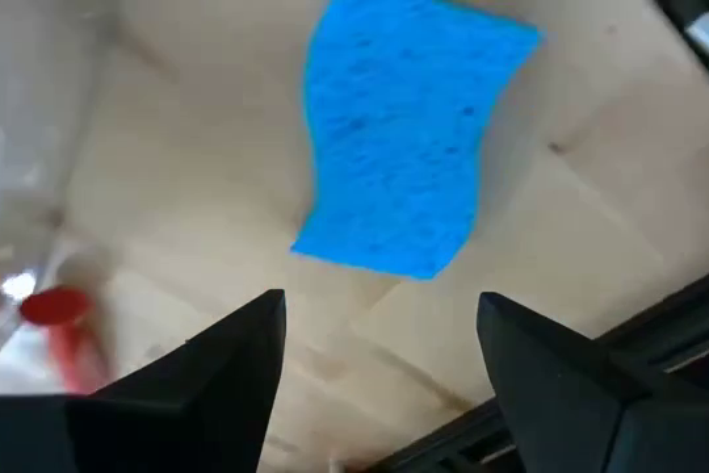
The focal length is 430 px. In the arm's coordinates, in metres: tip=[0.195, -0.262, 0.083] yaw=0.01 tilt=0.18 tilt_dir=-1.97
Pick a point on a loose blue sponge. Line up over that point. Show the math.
Loose blue sponge: pixel (407, 138)
Spot straight below the gripper: (389, 200)
Gap right in the picture: about 0.005 m
Gap up in the picture: about 0.027 m
Picture right, in the arm's axes = (cos(yaw), sin(yaw)) = (cos(0.01), sin(0.01)) = (1.000, 0.010)
Picture up, in the arm's axes = (-sin(yaw), cos(yaw)) = (-0.010, 1.000)
Move = gap right * picture right + gap up * picture up = 0.005 * (1.000, 0.010) + 0.027 * (-0.010, 1.000) = (0.005, 0.027) m
Target = tip + move = (0.195, -0.262) + (0.005, 0.027) = (0.200, -0.235) m
Length of the move = sqrt(0.005^2 + 0.027^2) = 0.027 m
Lined up already (within 0.02 m)? 0.027 >= 0.02, so no
